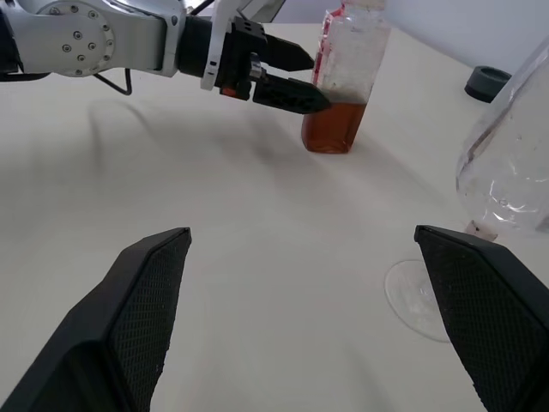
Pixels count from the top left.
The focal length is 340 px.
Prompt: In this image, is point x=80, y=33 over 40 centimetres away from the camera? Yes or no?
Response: No.

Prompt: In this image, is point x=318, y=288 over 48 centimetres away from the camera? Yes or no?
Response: No.

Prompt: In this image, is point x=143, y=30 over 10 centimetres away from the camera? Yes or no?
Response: Yes.

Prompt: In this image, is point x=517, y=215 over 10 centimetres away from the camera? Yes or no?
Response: Yes.

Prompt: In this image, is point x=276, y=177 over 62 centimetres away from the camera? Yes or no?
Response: No.

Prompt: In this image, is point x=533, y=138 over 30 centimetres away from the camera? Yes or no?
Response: No.

